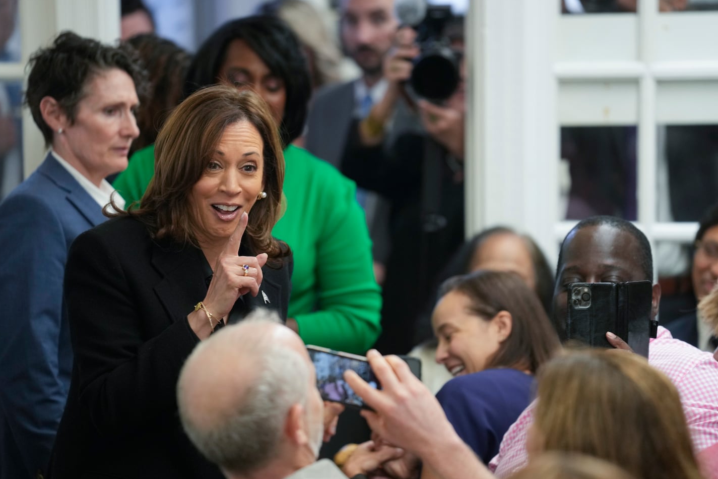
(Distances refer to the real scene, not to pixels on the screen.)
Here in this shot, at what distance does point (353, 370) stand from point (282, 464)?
52cm

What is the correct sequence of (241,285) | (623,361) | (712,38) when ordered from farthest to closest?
1. (712,38)
2. (241,285)
3. (623,361)

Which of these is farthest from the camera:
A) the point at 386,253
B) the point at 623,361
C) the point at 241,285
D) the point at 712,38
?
the point at 386,253

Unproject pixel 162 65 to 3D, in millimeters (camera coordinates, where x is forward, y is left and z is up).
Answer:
(6870, 654, 579)

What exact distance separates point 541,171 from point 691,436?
4362 mm

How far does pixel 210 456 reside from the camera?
3.01 m

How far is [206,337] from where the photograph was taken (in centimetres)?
379

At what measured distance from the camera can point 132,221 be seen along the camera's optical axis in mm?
4026

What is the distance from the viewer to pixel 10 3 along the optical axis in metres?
6.87

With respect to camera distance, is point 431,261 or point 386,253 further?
point 386,253

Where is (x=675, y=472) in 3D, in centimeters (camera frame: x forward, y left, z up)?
(278, -43, -32)

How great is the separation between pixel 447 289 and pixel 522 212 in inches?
54.0

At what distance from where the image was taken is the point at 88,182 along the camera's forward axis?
17.4 feet

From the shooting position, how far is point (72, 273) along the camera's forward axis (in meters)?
3.85

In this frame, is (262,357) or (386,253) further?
(386,253)

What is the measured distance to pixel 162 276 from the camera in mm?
3945

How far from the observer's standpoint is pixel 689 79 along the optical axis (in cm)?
707

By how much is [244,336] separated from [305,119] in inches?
125

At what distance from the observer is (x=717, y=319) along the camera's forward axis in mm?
3628

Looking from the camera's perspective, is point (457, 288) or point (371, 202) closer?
point (457, 288)

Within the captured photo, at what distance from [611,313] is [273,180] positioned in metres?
0.80

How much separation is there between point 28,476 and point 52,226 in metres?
0.62

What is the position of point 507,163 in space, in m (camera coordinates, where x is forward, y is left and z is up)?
(7.17, -0.52, 0.27)
